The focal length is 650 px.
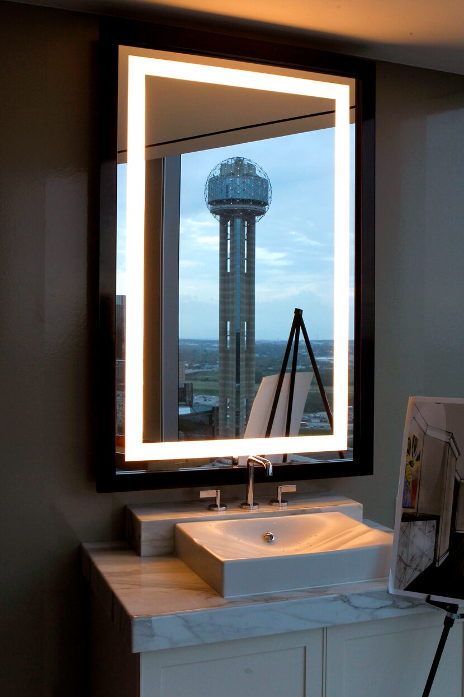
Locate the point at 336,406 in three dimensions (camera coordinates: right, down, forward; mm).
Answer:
(371, 206, 2289)

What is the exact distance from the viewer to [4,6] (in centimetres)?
199

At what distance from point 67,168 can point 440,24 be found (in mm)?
1321

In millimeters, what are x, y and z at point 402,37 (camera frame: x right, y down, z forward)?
(593, -1078, 2242)

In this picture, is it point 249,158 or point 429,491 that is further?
point 249,158

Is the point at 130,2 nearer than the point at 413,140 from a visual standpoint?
Yes

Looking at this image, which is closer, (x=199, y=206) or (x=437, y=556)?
(x=437, y=556)

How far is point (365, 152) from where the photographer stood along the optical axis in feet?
7.63

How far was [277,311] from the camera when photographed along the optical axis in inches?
88.0

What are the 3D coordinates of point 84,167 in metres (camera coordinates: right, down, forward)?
(-0.47, -0.58, 2.07)

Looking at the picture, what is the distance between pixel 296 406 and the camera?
7.39 ft

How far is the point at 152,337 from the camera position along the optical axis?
2.09 metres

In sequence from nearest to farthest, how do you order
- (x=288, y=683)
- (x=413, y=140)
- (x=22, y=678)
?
(x=288, y=683) < (x=22, y=678) < (x=413, y=140)

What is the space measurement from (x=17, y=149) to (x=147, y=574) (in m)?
1.33

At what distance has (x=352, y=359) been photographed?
2.32 meters

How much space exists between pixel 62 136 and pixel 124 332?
2.14ft

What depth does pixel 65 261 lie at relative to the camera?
2.05 metres

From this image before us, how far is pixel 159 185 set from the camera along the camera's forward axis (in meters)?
2.10

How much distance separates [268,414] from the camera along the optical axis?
221cm

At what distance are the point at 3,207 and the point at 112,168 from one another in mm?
355

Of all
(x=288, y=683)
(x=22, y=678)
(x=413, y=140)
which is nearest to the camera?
(x=288, y=683)

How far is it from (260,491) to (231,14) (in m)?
1.60

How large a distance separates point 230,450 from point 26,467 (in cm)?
65
